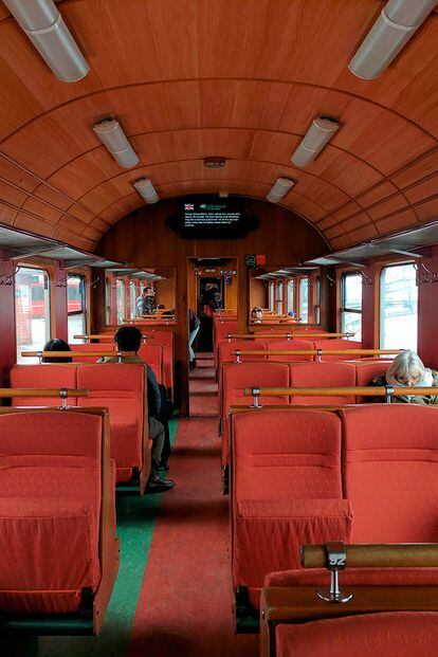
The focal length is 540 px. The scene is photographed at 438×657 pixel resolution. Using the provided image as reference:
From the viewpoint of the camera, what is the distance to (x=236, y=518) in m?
2.35

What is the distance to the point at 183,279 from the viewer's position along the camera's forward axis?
370 inches

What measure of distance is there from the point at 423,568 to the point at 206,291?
20345mm

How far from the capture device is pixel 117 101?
4.36m

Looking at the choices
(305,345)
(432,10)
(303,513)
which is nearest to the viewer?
(303,513)

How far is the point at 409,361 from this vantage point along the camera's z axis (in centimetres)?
448

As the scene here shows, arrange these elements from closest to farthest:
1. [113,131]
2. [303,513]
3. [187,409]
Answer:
[303,513], [113,131], [187,409]

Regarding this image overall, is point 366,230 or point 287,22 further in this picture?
point 366,230

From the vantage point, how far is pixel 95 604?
7.89 feet

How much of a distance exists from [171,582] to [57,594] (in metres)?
1.49

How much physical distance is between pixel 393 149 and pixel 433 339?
2.22 m

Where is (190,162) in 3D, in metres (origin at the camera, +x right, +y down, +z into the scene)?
(-0.37, -2.18, 7.07)

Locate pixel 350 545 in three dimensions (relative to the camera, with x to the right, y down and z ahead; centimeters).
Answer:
(33, 54, 134)

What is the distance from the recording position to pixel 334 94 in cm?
415

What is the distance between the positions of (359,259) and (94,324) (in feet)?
15.5

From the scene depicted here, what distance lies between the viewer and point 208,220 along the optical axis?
9.22 meters

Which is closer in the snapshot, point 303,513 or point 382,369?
point 303,513

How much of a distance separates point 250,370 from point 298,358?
8.47 ft

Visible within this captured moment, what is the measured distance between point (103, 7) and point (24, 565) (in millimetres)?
2871

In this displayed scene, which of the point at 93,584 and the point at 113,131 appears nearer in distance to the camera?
the point at 93,584

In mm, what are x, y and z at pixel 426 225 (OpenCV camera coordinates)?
(1796, -887, 4656)

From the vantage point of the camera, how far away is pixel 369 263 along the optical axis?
8.01 metres

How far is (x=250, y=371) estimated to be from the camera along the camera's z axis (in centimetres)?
496
